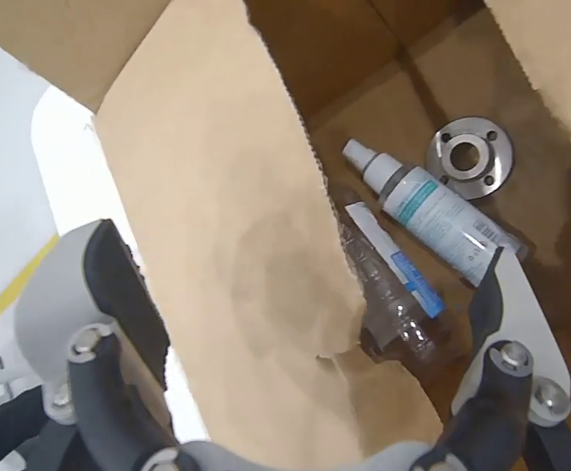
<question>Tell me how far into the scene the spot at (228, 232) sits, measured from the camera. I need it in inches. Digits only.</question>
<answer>6</answer>
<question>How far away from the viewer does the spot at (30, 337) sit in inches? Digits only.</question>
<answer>3</answer>
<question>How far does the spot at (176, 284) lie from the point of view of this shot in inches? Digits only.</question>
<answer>7</answer>
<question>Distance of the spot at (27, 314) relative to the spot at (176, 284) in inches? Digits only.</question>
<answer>4</answer>
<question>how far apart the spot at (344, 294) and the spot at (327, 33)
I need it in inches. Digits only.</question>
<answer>7</answer>
